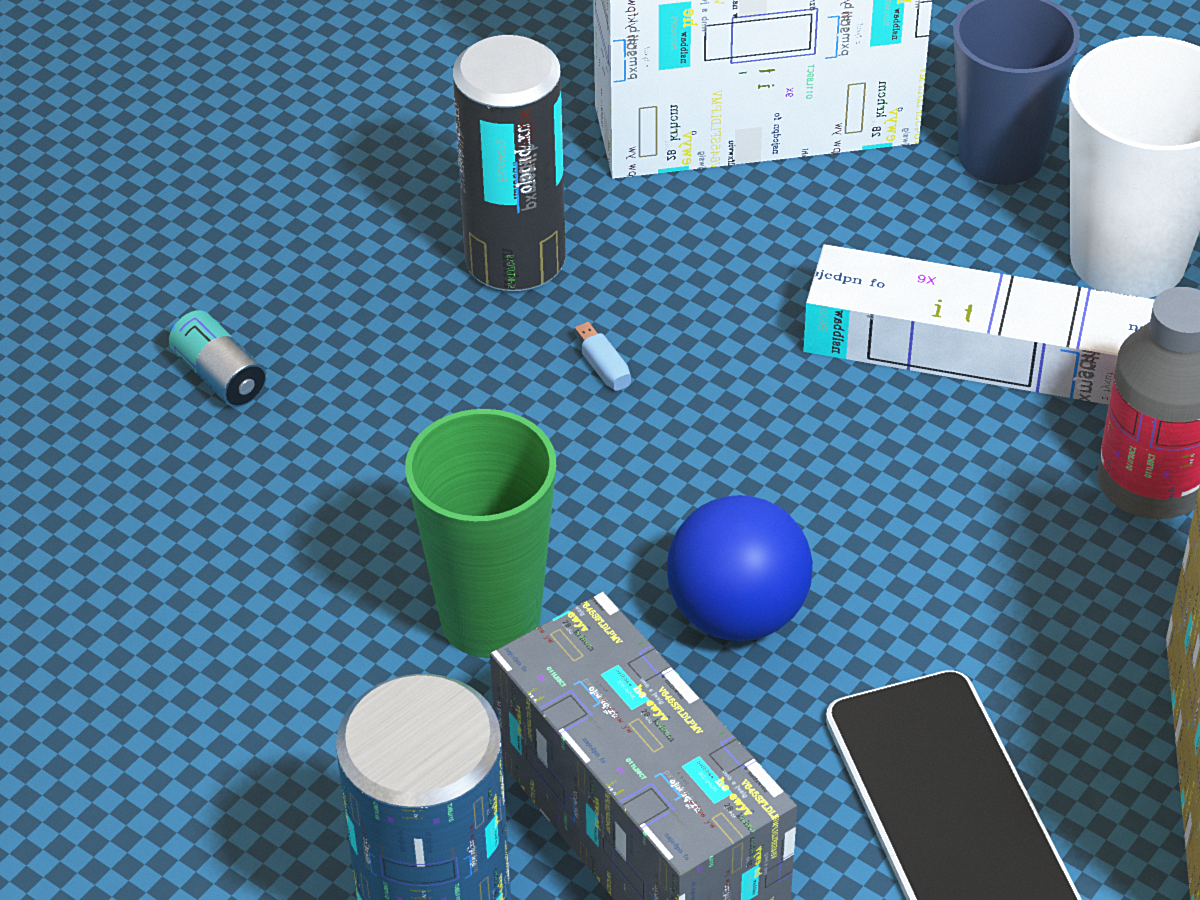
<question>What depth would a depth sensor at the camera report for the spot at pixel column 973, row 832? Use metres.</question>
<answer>1.24</answer>
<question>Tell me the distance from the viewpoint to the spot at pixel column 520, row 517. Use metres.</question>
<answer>1.24</answer>
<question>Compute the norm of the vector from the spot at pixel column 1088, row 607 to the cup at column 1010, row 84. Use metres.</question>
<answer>0.30</answer>
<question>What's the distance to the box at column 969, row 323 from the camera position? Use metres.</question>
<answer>1.41</answer>
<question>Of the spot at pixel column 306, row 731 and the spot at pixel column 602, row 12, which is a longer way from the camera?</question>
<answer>spot at pixel column 602, row 12</answer>
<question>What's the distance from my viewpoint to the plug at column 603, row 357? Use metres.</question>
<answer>1.43</answer>
